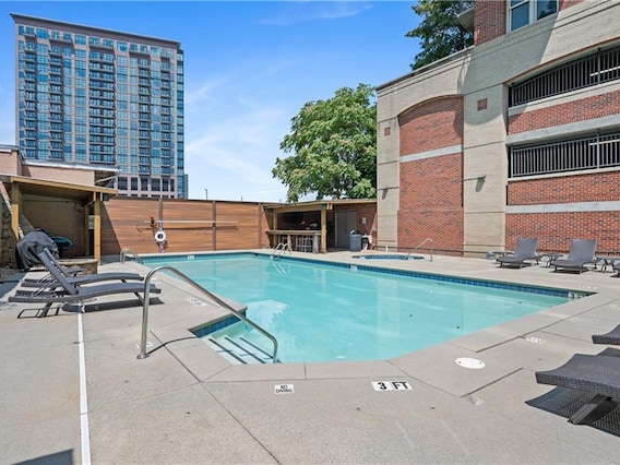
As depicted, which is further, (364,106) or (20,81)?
(20,81)

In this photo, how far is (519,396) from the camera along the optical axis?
8.50 ft

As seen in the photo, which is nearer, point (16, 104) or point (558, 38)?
point (558, 38)

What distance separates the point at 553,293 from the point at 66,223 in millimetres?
16571

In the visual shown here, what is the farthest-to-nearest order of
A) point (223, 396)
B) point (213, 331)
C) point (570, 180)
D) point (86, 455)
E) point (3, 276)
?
1. point (570, 180)
2. point (3, 276)
3. point (213, 331)
4. point (223, 396)
5. point (86, 455)

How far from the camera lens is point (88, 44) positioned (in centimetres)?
7981

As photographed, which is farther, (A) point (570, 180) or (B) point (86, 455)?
(A) point (570, 180)

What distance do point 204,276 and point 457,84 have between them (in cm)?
1166

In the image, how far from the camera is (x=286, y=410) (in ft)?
7.86

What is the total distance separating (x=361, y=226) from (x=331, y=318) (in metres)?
11.6

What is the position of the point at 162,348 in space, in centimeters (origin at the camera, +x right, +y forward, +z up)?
(-148, 366, -117)

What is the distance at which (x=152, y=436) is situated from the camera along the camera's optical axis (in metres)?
2.13

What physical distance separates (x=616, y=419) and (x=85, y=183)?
63.6 feet

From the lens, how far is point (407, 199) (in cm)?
1586

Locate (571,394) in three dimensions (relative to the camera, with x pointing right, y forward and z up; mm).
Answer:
(1885, 2613, -1168)

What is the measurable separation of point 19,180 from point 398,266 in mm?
10480

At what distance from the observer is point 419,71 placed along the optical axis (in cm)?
1519

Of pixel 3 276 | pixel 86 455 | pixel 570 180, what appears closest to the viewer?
pixel 86 455

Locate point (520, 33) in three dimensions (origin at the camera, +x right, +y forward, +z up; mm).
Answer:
(7021, 12119, 6651)

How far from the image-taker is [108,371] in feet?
10.1

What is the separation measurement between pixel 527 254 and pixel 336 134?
42.9ft

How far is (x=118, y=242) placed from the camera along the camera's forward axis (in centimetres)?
1587

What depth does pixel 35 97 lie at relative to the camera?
75.9 m
